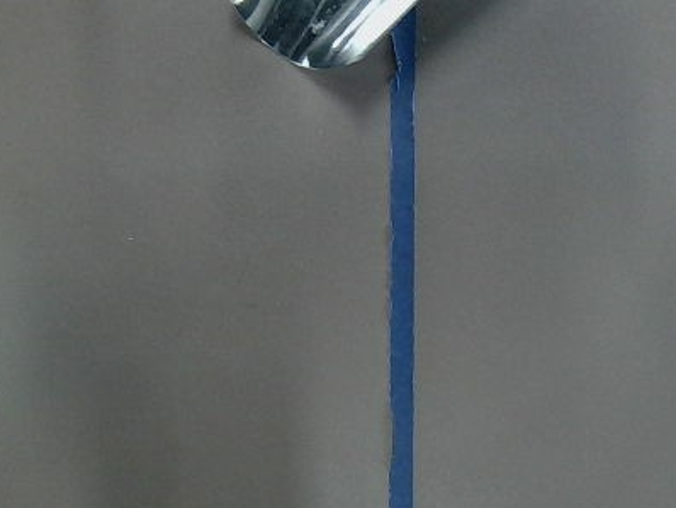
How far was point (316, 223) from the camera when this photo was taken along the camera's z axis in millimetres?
326

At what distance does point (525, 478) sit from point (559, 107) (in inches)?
6.05

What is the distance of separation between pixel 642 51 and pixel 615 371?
13.0cm

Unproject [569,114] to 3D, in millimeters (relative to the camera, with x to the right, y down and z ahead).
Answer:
(94, -57, 317)

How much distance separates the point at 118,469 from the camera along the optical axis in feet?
1.102

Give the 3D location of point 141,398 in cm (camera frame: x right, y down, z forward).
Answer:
(-8.3, 6.1, 33.4)

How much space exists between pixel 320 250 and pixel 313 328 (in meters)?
0.033

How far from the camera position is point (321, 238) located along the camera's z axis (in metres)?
0.326

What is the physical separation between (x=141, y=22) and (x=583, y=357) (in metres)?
0.228

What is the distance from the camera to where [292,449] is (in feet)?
1.083

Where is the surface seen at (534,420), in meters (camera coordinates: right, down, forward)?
(0.082, 0.069, 0.322)

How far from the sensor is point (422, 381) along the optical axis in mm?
325

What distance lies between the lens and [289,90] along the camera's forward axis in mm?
325

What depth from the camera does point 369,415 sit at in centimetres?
32.7

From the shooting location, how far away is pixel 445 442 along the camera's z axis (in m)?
0.325

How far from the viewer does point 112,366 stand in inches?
13.17

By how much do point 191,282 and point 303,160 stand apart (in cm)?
6.9

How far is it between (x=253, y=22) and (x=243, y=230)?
8.4 centimetres
